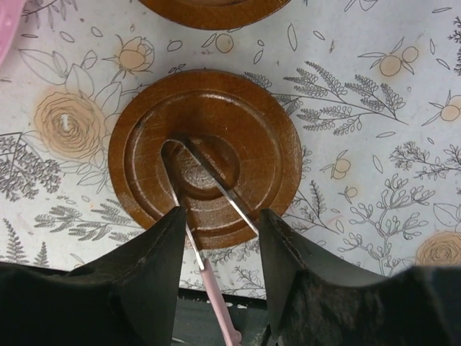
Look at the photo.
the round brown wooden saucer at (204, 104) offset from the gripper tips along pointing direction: 5.3 centimetres
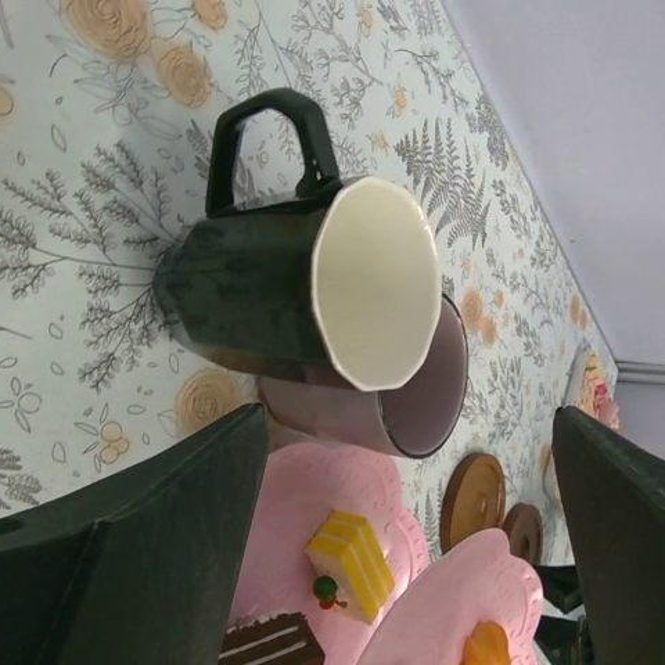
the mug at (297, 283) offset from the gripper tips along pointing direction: 6.4 centimetres
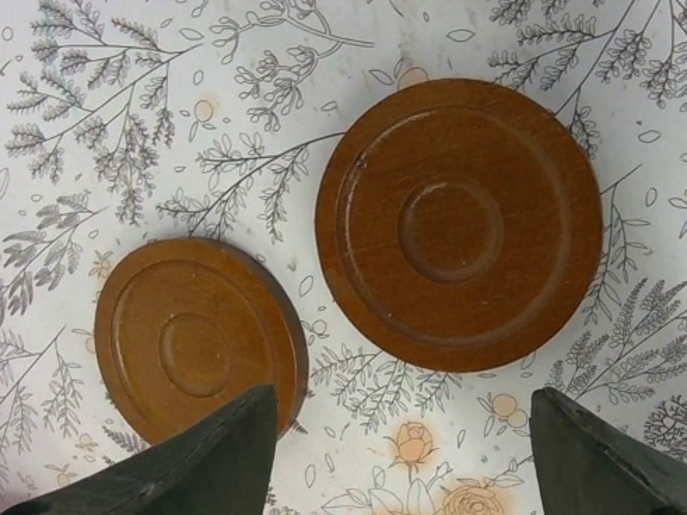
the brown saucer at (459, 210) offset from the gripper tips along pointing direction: 9.6 centimetres
